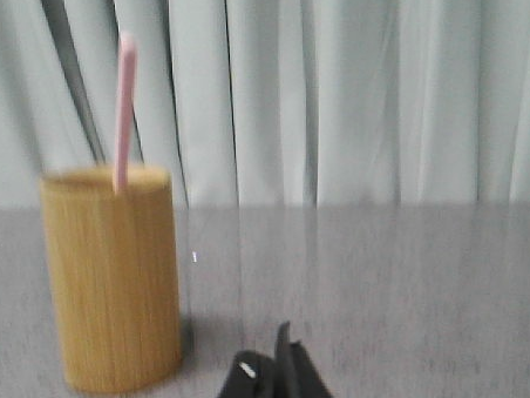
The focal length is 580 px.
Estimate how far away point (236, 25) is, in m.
0.714
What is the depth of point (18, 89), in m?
0.757
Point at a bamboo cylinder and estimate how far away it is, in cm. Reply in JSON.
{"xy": [109, 242], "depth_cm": 33.8}
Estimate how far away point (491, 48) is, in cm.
71.0
